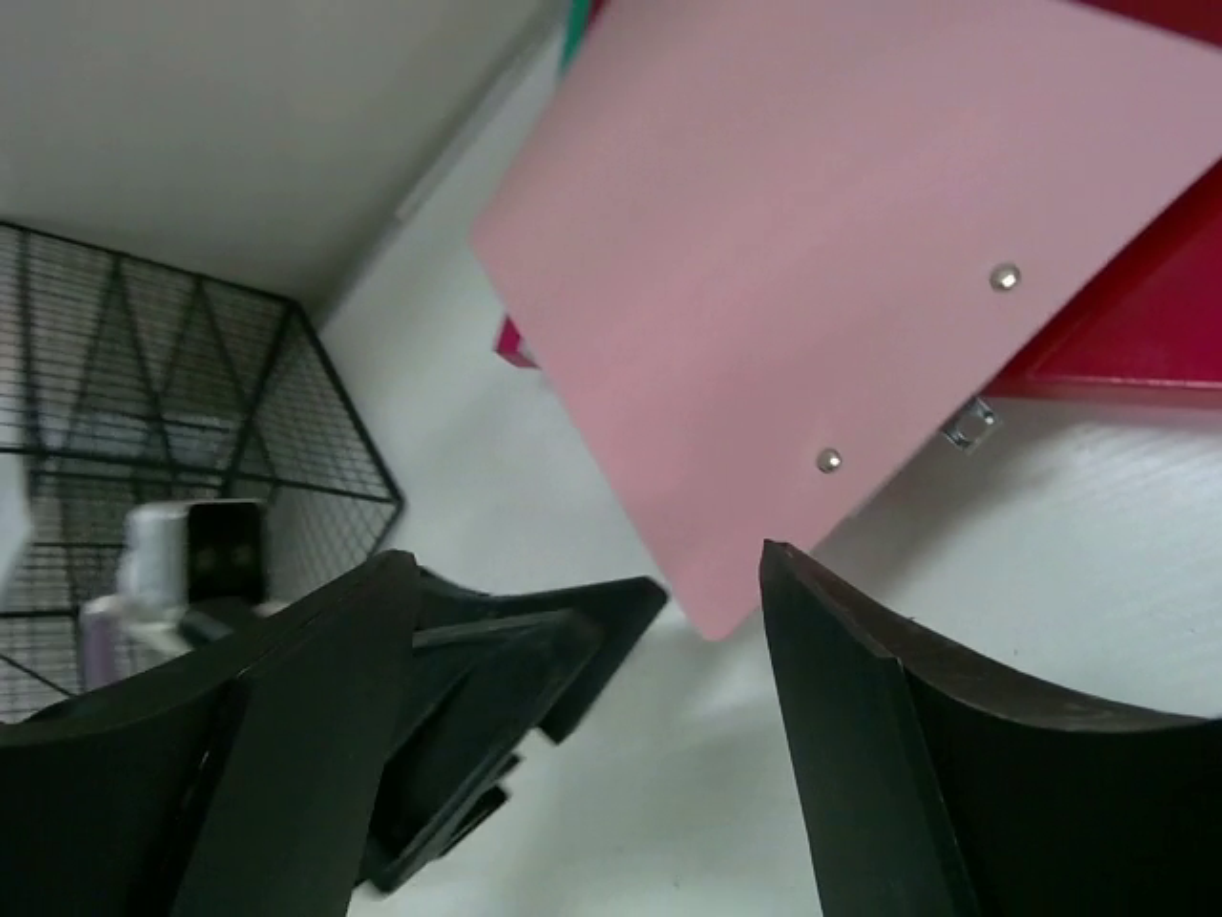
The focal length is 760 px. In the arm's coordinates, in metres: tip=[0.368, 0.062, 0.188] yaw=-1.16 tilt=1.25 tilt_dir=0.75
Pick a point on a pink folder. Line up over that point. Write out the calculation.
Pink folder: pixel (753, 224)
Spot straight below the gripper: (942, 592)
Error right in the picture ≈ -0.037 m
Error up in the picture ≈ 0.140 m
Picture right, in the arm's axes = (cos(yaw), sin(yaw)) = (cos(-1.16), sin(-1.16)) = (0.399, -0.917)
Picture up, in the arm's axes = (-sin(yaw), cos(yaw)) = (0.917, 0.399)
Move = error right · picture right + error up · picture up = -0.037 · (0.399, -0.917) + 0.140 · (0.917, 0.399) = (0.114, 0.090) m
Target = tip + move = (0.368, 0.062) + (0.114, 0.090) = (0.482, 0.152) m
Distance to move = √(0.114² + 0.090²) = 0.145 m
Already lined up (within 0.02 m)? 0.145 ≥ 0.02, so no
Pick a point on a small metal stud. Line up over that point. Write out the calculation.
Small metal stud: pixel (1003, 277)
Spot straight below the gripper: (942, 592)
Error right in the picture ≈ 0.047 m
Error up in the picture ≈ 0.085 m
Picture right, in the arm's axes = (cos(yaw), sin(yaw)) = (cos(-1.16), sin(-1.16)) = (0.399, -0.917)
Picture up, in the arm's axes = (-sin(yaw), cos(yaw)) = (0.917, 0.399)
Move = error right · picture right + error up · picture up = 0.047 · (0.399, -0.917) + 0.085 · (0.917, 0.399) = (0.097, -0.009) m
Target = tip + move = (0.368, 0.062) + (0.097, -0.009) = (0.465, 0.053) m
Distance to move = √(0.097² + (-0.009)²) = 0.097 m
Already lined up (within 0.02 m)? 0.097 ≥ 0.02, so no
